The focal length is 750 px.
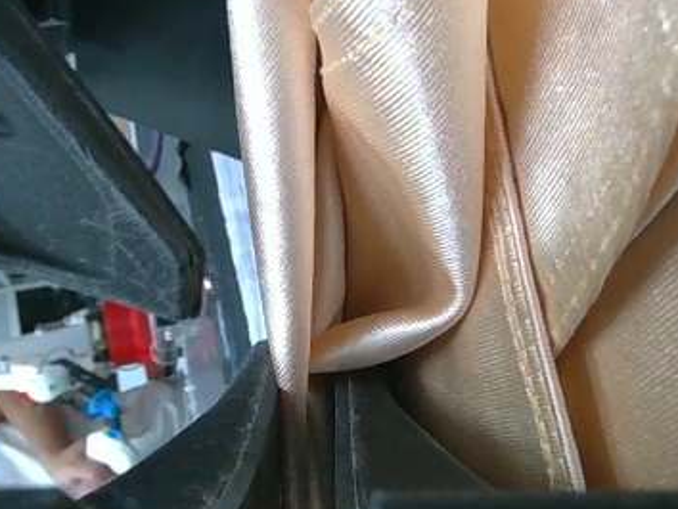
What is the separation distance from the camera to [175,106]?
164 mm

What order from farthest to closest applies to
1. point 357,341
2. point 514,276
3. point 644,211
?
point 357,341, point 514,276, point 644,211

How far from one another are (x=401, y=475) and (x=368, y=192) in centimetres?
4.2

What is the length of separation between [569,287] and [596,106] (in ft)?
0.067

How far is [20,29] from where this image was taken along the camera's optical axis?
10.0 cm

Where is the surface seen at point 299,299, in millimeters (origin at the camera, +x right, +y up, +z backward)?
(-6, -6, -109)

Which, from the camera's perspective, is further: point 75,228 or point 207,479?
point 75,228

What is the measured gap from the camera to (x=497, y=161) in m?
0.095

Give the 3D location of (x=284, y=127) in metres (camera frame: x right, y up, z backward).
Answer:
(-0.007, 0.017, -0.100)

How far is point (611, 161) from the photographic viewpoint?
7.4 cm

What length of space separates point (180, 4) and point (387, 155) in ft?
0.249

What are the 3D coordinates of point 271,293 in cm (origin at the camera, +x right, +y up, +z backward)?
(-1.0, -0.6, -10.8)

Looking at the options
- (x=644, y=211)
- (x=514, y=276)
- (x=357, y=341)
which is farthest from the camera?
(x=357, y=341)

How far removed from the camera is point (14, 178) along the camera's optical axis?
11.0cm

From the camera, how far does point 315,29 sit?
0.096 m

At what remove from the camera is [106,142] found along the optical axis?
103 mm

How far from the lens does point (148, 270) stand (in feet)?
0.351

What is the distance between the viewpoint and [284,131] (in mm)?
100

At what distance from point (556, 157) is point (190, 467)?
54mm

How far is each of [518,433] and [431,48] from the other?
50mm

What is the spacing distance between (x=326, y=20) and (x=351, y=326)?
0.150ft

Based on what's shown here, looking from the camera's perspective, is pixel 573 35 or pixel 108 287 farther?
pixel 108 287

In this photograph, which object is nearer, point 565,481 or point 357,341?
point 565,481
